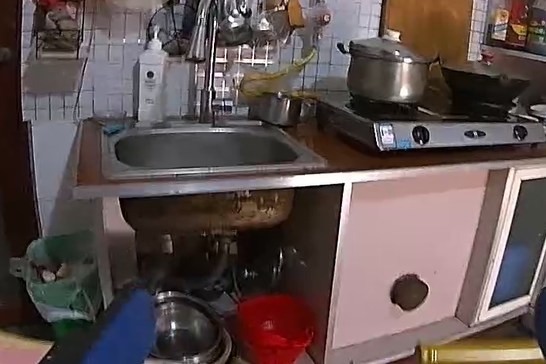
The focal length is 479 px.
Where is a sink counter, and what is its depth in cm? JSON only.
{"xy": [204, 153], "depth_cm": 115.4}
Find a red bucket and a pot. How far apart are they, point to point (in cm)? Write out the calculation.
Red bucket: at (274, 331), depth ~ 128.2 cm
Pot: at (389, 68), depth ~ 132.2 cm
Offset across the image ~ 80.9 cm
Depth offset = 132.2 - 128.2 = 4.0 cm
Straight-line distance = sqrt(offset across the image**2 + depth offset**2) = sqrt(80.9**2 + 4.0**2) = 81.0 cm
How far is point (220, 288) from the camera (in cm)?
139.9
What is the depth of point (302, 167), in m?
1.102
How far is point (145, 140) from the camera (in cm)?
119.0
